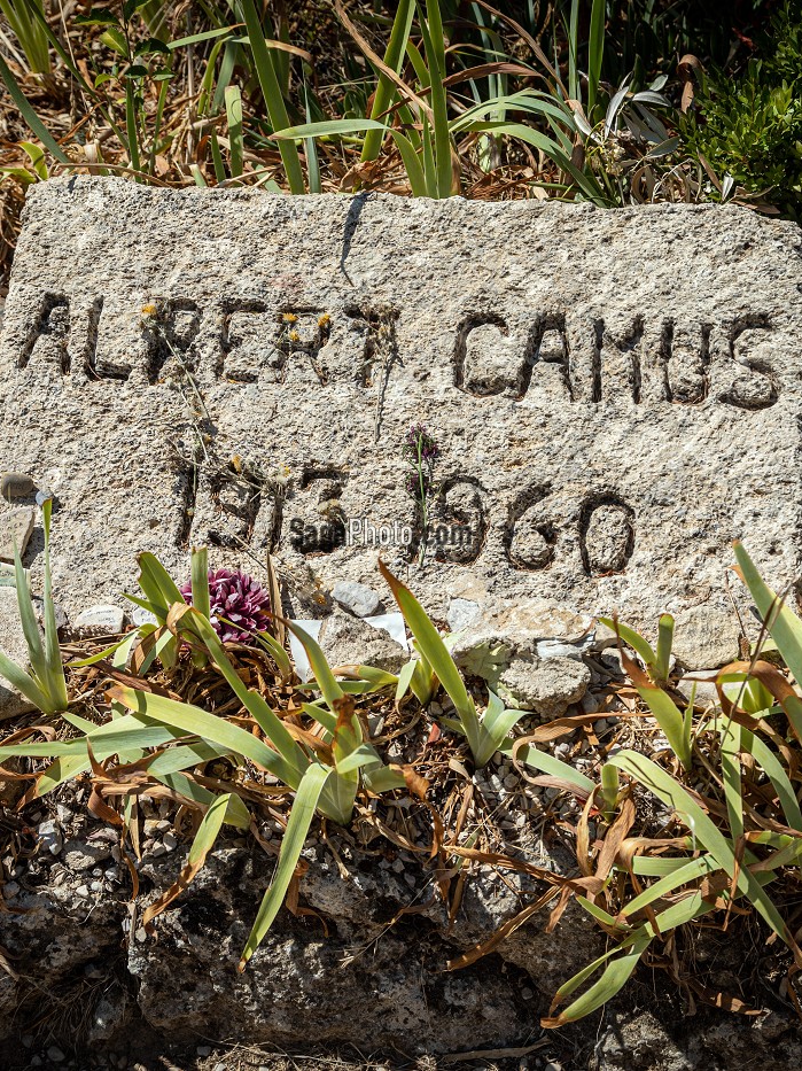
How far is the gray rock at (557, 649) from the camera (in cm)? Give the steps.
Edges: (536, 649), (582, 650)
Physical size ≈ 9.2 cm
Size in pixels = √((582 − 536)² + (650 − 649)²) = 46 px
Focal length ≈ 1070 px
Distance = focal length × physical size ÷ size in pixels = 1070 × 9.2 ÷ 46 = 214.0 cm
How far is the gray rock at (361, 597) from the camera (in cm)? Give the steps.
Edges: (334, 586), (383, 612)
Physical size ≈ 12.0 cm
Size in pixels = √((383 − 334)² + (612 − 586)²) = 55 px
Distance = focal length × physical size ÷ size in pixels = 1070 × 12.0 ÷ 55 = 233.5 cm
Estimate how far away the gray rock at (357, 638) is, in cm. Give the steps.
Edges: (321, 624), (408, 659)
Physical size ≈ 19.1 cm
Size in pixels = √((408 − 321)² + (659 − 624)²) = 94 px
Distance = focal length × physical size ÷ size in pixels = 1070 × 19.1 ÷ 94 = 217.4 cm
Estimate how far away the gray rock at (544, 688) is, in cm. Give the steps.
Edges: (498, 688), (587, 688)
Physical size ≈ 17.1 cm
Size in pixels = 587 − 498 = 89 px
Distance = focal length × physical size ÷ size in pixels = 1070 × 17.1 ÷ 89 = 205.6 cm
